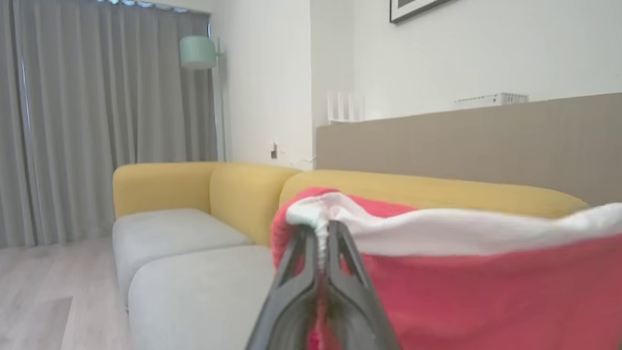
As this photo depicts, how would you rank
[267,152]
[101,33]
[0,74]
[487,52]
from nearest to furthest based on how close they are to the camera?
[487,52] < [267,152] < [0,74] < [101,33]

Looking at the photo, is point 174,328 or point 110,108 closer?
point 174,328

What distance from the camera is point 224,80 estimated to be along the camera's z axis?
10.657 ft

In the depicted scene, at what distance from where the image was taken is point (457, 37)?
1421 mm

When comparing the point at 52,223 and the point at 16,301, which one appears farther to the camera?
the point at 52,223

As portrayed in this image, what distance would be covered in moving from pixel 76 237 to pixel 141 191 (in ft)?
3.562

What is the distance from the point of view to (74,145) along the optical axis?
9.870 ft

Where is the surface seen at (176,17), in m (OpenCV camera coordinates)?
(-1.253, -1.473, 3.403)

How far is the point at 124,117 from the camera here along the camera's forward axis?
3199 mm

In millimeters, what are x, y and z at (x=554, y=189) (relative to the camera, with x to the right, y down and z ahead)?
(610, 35, 850)

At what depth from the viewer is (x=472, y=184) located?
0.888 metres

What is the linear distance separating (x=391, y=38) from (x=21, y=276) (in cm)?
258.7

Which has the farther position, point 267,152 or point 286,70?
point 267,152

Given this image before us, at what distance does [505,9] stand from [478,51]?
0.160 metres

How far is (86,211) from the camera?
3.057 meters

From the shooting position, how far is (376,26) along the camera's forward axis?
1830 mm

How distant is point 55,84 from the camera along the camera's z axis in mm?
2930

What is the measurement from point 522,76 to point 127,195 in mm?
2417

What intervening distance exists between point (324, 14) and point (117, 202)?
184.4 centimetres

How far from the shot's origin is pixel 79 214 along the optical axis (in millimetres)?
3031

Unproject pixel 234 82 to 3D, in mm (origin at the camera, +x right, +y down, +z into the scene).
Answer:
(-635, -764, 2992)

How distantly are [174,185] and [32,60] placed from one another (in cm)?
162.2

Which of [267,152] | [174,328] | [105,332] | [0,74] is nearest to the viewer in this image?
[174,328]
